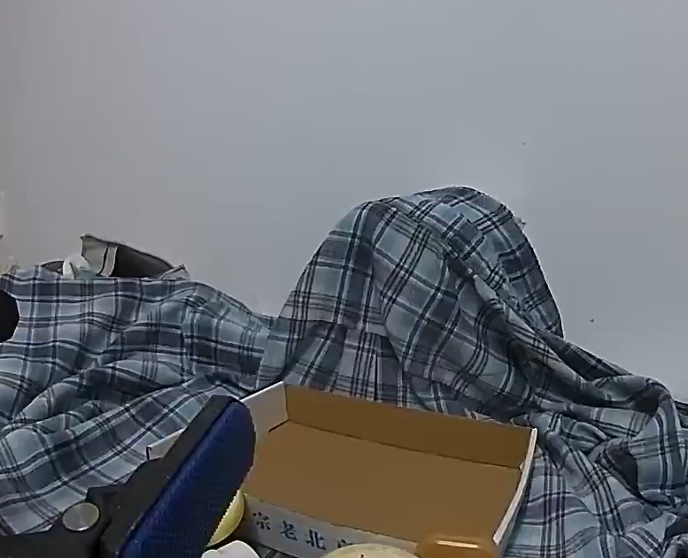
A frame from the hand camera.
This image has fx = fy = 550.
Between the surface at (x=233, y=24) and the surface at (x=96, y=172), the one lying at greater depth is the surface at (x=96, y=172).
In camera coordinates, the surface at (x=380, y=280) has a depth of 51 centimetres.
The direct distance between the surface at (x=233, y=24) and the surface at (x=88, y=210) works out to 40 centimetres.
